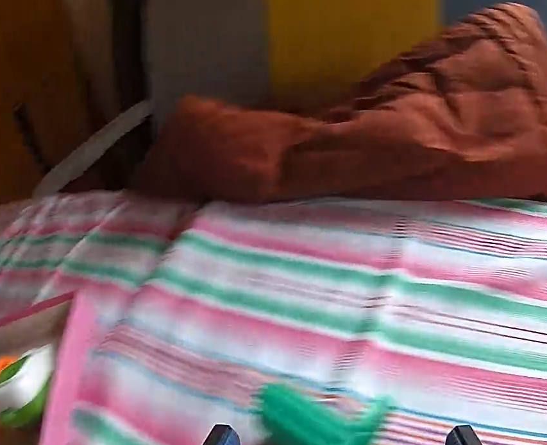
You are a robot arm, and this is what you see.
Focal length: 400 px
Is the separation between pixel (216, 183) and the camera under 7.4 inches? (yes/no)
No
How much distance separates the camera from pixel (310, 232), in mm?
347
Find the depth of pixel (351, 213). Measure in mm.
361
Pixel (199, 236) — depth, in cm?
36.2
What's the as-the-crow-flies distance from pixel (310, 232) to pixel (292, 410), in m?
0.189
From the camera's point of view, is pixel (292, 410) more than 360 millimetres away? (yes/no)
No
